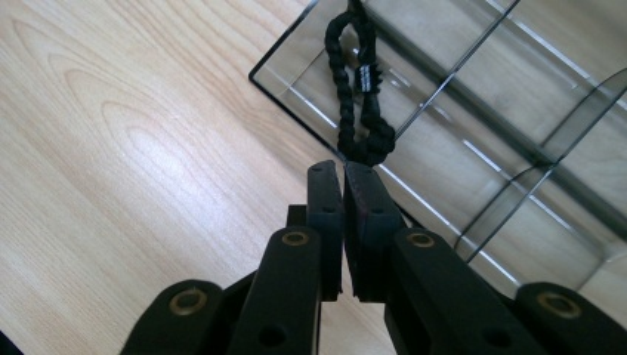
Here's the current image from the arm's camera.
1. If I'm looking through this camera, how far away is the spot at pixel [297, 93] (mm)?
173 mm
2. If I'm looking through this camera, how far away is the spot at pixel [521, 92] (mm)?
163 mm
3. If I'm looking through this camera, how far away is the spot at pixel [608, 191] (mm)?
160 mm
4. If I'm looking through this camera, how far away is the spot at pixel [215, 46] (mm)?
177 mm
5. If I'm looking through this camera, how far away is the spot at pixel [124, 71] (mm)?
182 mm
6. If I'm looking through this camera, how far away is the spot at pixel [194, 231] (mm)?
177 mm
